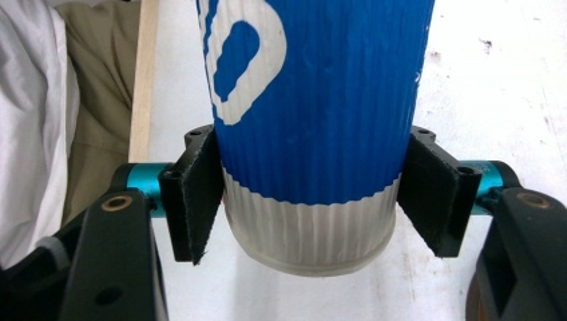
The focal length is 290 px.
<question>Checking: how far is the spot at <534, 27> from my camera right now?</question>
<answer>~9.7 inches</answer>
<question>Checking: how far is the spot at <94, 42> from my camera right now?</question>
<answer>~10.8 inches</answer>
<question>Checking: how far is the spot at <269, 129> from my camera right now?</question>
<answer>~2.9 inches</answer>
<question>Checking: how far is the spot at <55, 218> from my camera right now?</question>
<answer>~8.5 inches</answer>
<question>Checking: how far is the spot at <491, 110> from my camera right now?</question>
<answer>~8.7 inches</answer>
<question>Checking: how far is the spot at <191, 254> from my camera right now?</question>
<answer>~3.1 inches</answer>
